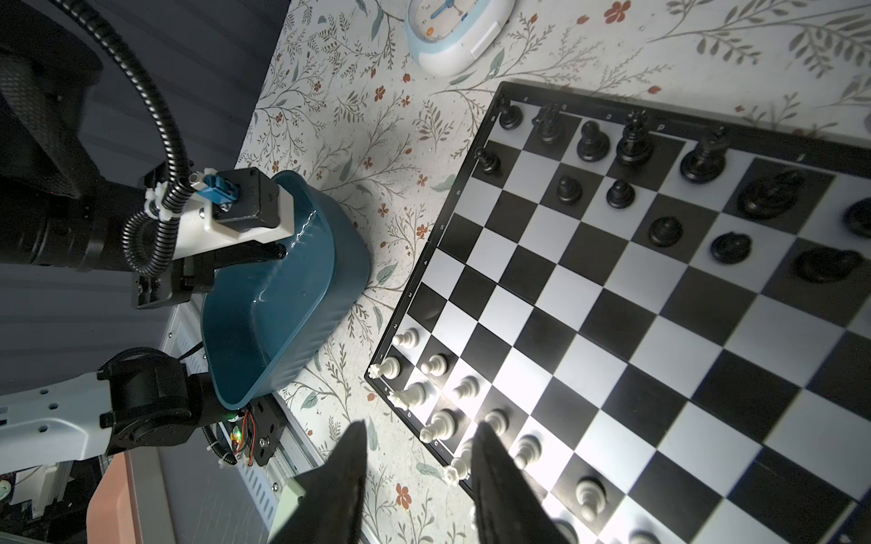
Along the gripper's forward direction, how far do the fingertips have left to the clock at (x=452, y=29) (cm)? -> Approximately 26.5 centimeters.
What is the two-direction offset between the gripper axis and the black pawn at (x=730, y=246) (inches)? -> It's 6.5 inches right and 0.9 inches up in the gripper's frame.
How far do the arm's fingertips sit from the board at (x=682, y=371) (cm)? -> approx 17.0 centimeters
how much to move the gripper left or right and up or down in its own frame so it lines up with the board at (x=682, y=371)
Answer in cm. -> Aligning the claw with the board at (x=682, y=371) in gripper coordinates takes 15.1 centimeters right and 4.2 centimeters down.
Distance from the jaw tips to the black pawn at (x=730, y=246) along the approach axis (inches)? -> Roughly 3.3 inches.
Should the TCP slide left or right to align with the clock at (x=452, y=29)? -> The answer is right.
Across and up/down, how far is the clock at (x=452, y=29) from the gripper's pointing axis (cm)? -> The alignment correction needed for the clock at (x=452, y=29) in the gripper frame is 3.1 centimeters right and 14.0 centimeters up.
